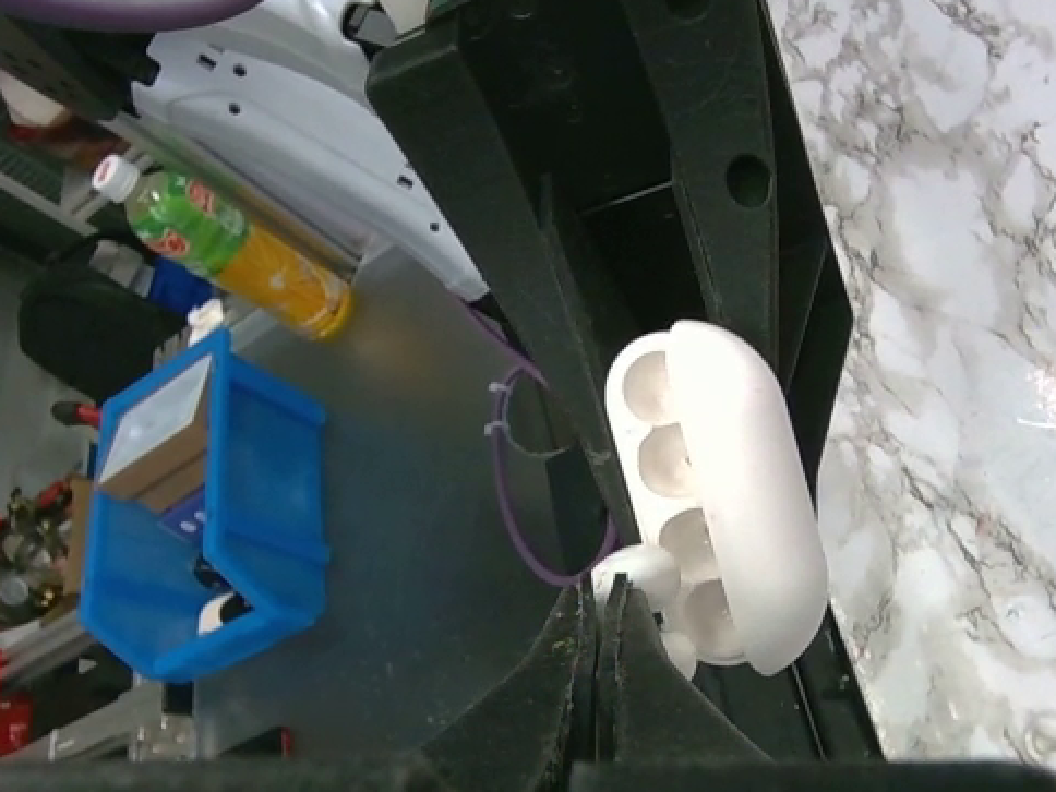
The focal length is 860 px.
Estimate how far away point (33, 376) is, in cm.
225.1
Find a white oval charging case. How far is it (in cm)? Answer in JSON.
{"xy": [694, 404], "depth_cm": 14.7}
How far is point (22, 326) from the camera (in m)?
1.956
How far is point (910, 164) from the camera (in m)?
0.554
